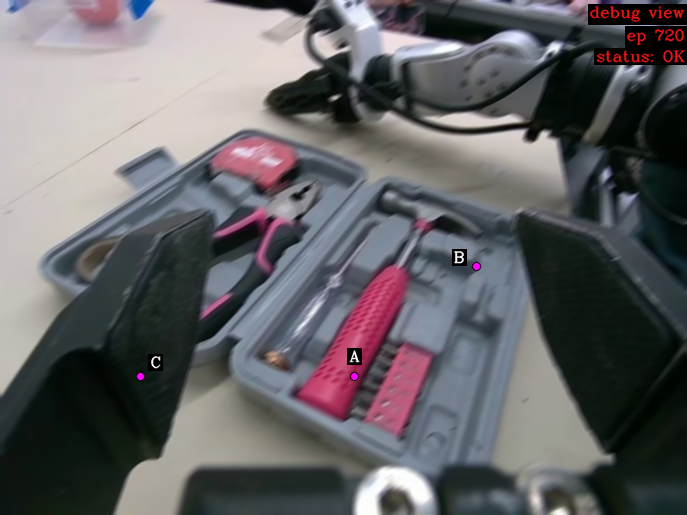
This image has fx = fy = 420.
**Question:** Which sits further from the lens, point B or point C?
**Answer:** Point B.

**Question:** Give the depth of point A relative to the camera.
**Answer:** Approx. 7.5 in.

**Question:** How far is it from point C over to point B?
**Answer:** Approx. 9.0 in.

